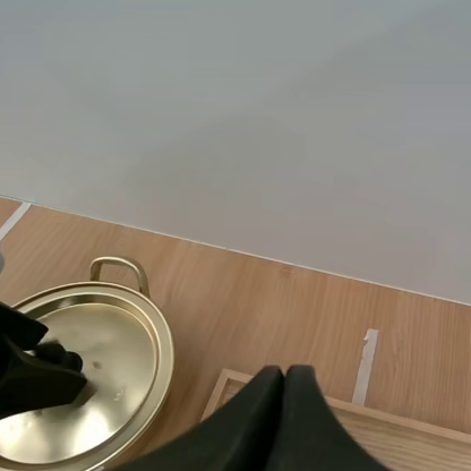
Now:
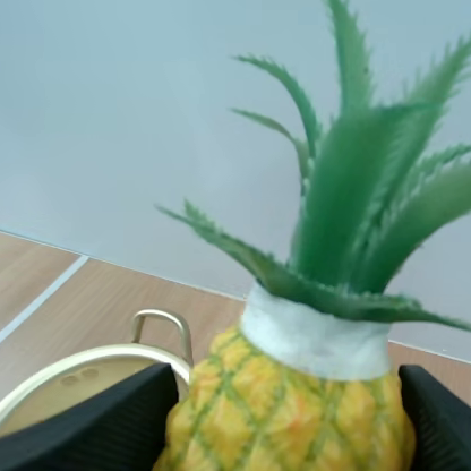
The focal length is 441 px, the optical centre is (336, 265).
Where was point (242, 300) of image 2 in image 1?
[192, 239]
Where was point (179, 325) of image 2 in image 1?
[135, 269]
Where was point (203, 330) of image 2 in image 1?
[157, 268]
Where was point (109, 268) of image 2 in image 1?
[57, 212]
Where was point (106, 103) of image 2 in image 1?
[42, 54]
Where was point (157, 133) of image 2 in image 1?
[98, 85]
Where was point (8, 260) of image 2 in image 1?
out of view
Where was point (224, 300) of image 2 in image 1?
[175, 240]
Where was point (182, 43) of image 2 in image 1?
[117, 3]
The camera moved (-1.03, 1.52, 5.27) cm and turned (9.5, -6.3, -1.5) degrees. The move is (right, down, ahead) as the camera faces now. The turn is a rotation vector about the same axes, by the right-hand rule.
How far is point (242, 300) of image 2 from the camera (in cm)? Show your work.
In image 1: (192, 239)
Lens distortion: small
With the camera's turn undone = (192, 239) rotated by (-9.5, 6.3, 1.5) degrees = (243, 309)
Shift in y = 309 − 300 = 9 px, too small to triangulate
Depth ≈ 48.8 cm
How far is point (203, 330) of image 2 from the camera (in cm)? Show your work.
In image 1: (157, 268)
Lens distortion: small
With the camera's turn undone = (157, 268) rotated by (-9.5, 6.3, 1.5) degrees = (208, 336)
Shift in y = 336 − 330 = 6 px, too small to triangulate
Depth ≈ 45.9 cm
